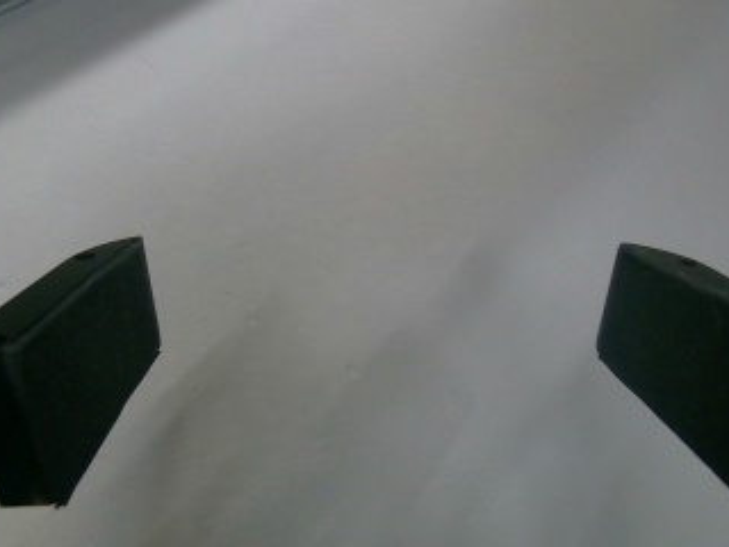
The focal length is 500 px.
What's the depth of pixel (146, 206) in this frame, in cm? 13.9
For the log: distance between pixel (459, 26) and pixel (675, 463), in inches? 6.2
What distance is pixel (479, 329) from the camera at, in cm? 13.2
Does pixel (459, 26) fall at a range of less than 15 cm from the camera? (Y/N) N
